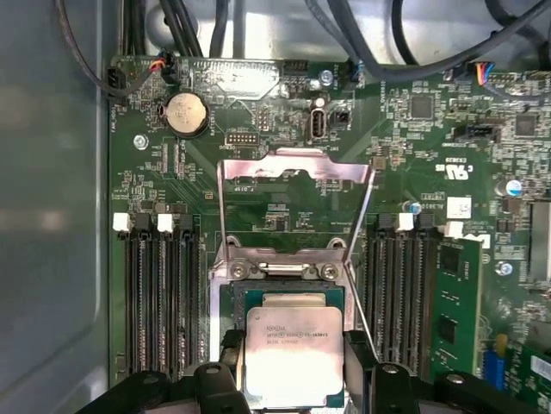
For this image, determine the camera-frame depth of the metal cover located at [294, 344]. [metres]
It's about 0.150 metres away.

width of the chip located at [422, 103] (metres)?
Best guess: 0.012 metres.

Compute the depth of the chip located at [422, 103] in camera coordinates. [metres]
Estimated at 0.180 metres.

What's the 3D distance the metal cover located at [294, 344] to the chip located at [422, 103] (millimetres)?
Close to 138 millimetres.

